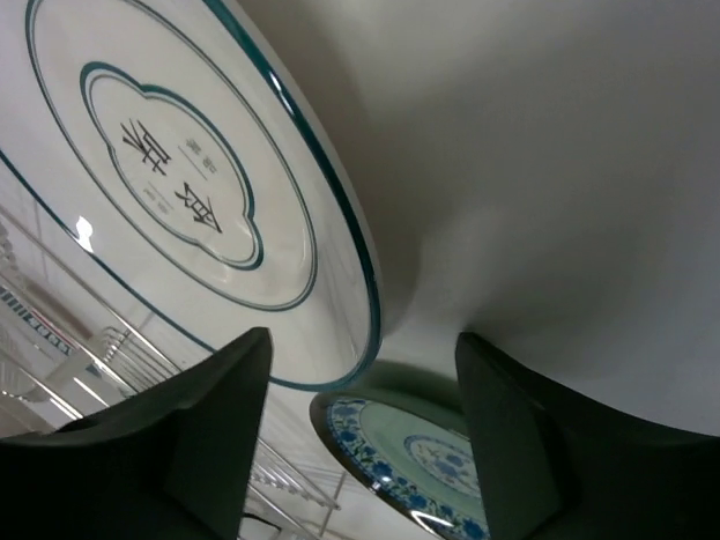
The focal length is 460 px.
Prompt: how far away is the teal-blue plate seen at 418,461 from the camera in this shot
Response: 233 millimetres.

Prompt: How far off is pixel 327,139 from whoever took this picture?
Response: 115 millimetres.

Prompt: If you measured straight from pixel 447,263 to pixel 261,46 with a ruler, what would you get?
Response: 71 millimetres.

